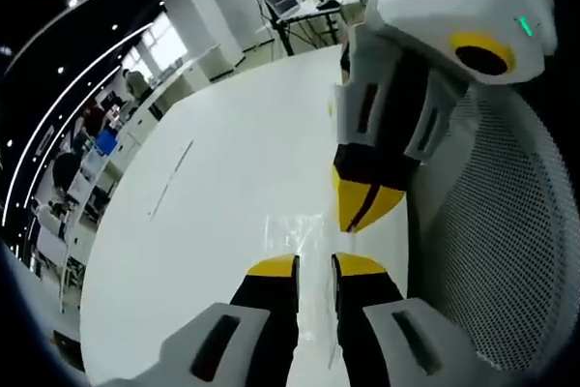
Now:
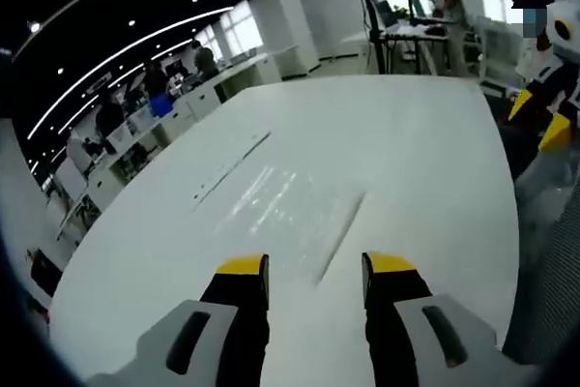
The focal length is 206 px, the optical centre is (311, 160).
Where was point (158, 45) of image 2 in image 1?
[89, 83]
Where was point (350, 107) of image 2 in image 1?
[253, 99]
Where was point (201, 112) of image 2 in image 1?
[142, 137]
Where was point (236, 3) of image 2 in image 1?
[154, 18]
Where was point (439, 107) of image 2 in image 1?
[330, 76]
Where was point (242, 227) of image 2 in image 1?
[183, 224]
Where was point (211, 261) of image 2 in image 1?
[169, 257]
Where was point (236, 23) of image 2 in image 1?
[158, 38]
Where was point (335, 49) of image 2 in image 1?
[257, 38]
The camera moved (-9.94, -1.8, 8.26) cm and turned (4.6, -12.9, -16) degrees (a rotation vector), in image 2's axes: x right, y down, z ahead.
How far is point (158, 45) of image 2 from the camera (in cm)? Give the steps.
Same point in image 1: (89, 83)
Lens distortion: too large to triangulate
Estimated depth ~ 434.5 cm
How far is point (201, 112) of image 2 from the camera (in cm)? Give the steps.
Same point in image 1: (142, 137)
Lens distortion: too large to triangulate
Estimated depth ~ 244.4 cm
